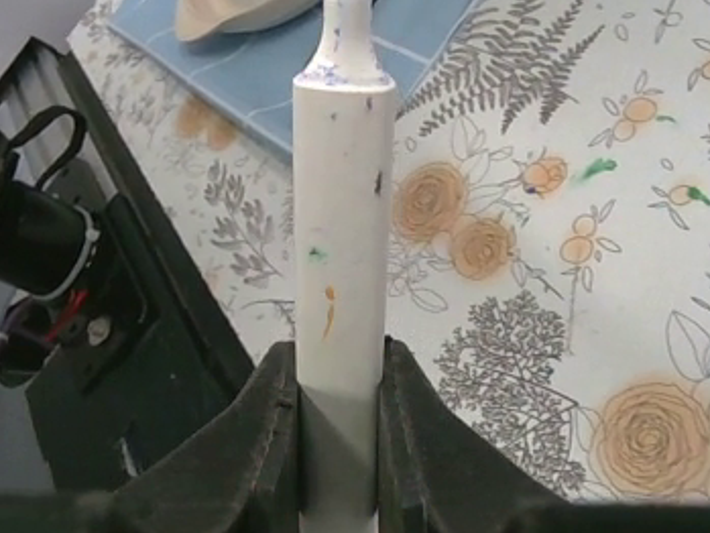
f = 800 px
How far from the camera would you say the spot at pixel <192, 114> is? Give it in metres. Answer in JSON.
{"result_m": 0.515}

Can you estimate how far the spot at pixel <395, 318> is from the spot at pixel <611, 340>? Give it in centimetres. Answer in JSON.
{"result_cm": 9.6}

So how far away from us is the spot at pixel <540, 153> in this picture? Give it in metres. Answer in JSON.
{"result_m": 0.331}

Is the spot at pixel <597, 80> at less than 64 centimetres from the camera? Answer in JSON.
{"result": true}

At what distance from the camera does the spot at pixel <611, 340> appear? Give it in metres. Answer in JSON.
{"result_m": 0.281}

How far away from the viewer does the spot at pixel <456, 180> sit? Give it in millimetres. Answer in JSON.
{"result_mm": 354}

